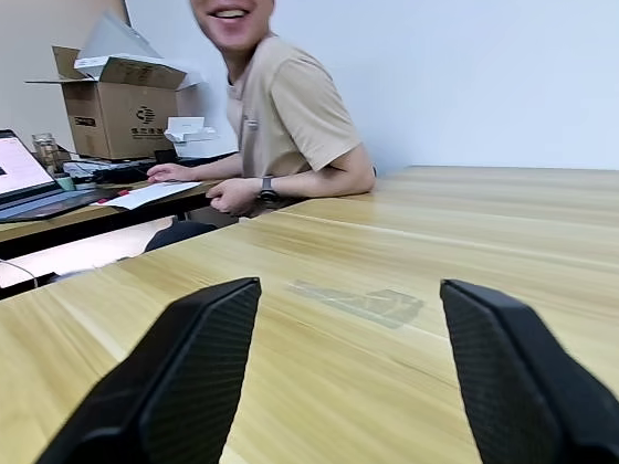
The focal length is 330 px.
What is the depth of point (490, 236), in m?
0.42
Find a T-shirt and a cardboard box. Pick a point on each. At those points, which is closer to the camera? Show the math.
T-shirt: at (286, 113), depth: about 70.1 cm
Cardboard box: at (107, 126), depth: about 100.5 cm
Depths: 70.1 < 100.5
Answer: T-shirt
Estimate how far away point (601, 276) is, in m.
0.32
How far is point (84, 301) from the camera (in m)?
0.34
